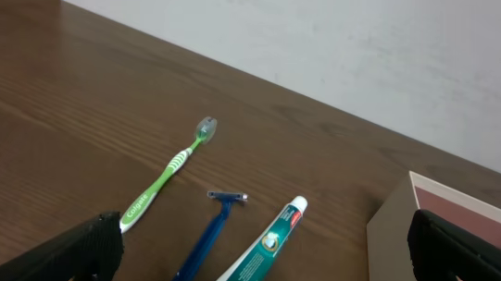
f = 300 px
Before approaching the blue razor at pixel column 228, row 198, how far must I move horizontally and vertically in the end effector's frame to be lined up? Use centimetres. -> 3.4 centimetres left; 14.5 centimetres down
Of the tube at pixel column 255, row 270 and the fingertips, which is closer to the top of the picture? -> the fingertips
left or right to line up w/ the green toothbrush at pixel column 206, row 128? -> left
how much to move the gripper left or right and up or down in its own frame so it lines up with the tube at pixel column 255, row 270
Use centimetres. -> 0.4 centimetres left; 15.2 centimetres down
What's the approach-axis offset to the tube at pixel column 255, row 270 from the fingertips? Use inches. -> roughly 4.0 inches
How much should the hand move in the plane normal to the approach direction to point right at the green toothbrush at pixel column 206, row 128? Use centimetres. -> 7.1 centimetres left; 10.9 centimetres down
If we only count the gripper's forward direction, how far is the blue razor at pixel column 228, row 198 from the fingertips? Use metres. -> roughly 0.185 metres
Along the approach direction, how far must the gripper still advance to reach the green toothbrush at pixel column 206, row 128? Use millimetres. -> roughly 278 millimetres
